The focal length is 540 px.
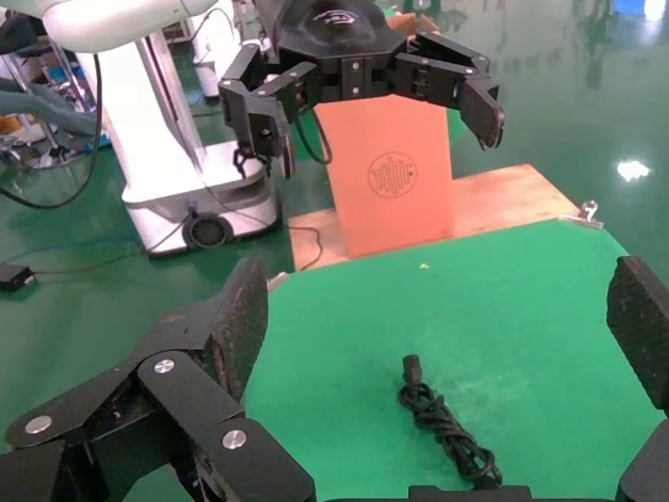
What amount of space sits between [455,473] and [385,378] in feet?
0.481

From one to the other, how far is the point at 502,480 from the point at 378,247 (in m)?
1.202

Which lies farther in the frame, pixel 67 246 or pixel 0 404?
pixel 67 246

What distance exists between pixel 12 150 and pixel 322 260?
2132 mm

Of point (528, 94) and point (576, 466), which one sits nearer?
point (576, 466)

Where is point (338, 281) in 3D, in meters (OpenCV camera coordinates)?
(0.009, 0.044, 0.794)

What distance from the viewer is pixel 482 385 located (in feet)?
1.966

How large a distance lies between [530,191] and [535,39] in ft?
4.791

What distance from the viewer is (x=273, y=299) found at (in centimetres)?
77.3

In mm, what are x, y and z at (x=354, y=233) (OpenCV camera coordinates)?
(68, -54, 1648)

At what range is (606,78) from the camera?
223.7cm

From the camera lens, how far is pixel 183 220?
71.55 inches

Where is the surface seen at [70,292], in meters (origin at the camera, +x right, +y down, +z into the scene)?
(-0.835, 0.132, 1.843)

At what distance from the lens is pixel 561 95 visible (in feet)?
7.163

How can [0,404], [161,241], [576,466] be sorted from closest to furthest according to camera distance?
1. [576,466]
2. [0,404]
3. [161,241]

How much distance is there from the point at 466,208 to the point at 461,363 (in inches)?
44.01

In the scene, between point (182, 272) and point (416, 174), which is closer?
point (416, 174)

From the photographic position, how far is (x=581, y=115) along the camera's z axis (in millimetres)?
2026

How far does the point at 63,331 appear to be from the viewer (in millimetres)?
1692

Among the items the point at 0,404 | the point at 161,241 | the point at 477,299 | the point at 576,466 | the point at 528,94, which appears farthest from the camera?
the point at 528,94

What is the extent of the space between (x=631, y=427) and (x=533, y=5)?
10.922 feet

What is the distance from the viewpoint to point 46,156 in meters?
2.852

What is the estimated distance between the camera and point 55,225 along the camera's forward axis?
2.217 m
